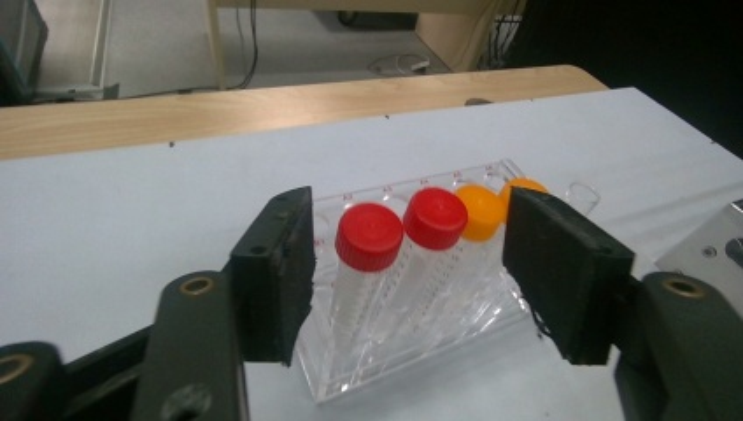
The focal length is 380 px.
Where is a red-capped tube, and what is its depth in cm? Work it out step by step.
Location: (367, 255)
Opposite edges: (362, 271), (376, 204)
Span in pixels = sqrt((376 - 362)**2 + (271 - 204)**2) = 68 px
Real span ~ 2.2 cm
Distance from the camera = focal length * real span / span in pixels = 380 * 2.2 / 68 = 12.3 cm
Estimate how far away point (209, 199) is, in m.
0.28
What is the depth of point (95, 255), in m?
0.23
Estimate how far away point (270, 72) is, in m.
1.72
